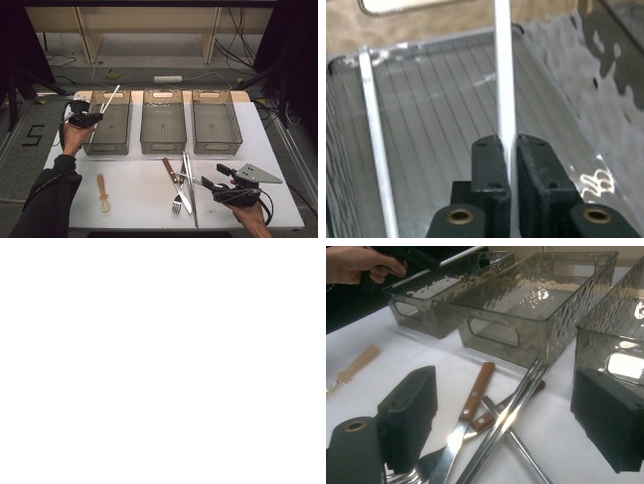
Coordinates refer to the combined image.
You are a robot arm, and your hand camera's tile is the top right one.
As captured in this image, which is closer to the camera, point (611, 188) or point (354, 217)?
point (354, 217)

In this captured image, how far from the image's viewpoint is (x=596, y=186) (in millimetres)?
201

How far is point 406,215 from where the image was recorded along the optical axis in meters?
0.177

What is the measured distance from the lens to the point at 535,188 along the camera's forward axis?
0.077 meters

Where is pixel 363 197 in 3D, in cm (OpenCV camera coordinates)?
(-6.7, 4.3, 17.9)

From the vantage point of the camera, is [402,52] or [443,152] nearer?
[443,152]

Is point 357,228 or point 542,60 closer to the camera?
point 357,228

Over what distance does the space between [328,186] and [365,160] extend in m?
0.084

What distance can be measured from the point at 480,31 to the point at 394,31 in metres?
0.066

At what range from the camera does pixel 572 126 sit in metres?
0.223

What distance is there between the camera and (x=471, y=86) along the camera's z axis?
23.3cm

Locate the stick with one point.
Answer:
(503, 63)

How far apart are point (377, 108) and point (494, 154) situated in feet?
0.462

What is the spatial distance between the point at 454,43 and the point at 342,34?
3.10 inches

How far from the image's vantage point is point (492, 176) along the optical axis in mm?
81

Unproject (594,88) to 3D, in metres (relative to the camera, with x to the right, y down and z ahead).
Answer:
(0.066, -0.018, 0.203)

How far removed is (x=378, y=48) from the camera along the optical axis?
0.241m

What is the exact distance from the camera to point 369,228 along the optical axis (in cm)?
17.0
